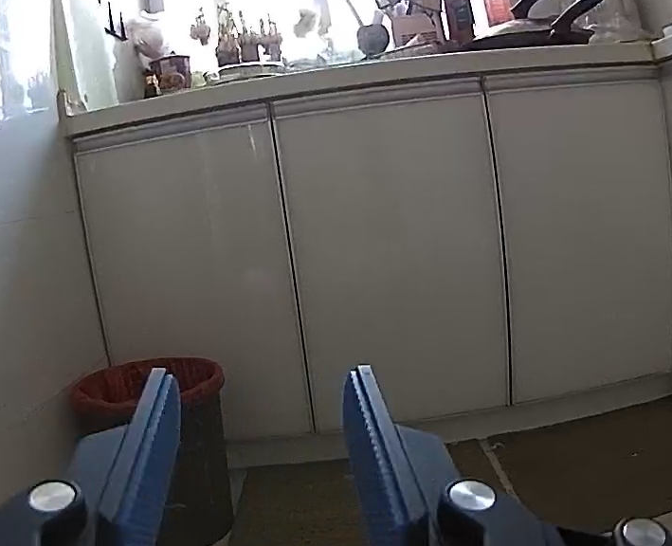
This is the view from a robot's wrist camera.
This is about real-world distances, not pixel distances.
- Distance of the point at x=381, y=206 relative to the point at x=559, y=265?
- 37.7cm.
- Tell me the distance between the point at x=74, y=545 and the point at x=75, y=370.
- 101.0cm.
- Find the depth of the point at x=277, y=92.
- 102.5cm.
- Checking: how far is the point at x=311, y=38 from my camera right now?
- 160.6cm.
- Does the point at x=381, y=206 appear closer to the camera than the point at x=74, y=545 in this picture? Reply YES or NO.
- NO.
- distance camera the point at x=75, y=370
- 97.4cm.
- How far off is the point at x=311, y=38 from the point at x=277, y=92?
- 68.1cm.
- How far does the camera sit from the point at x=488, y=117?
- 104.6cm.
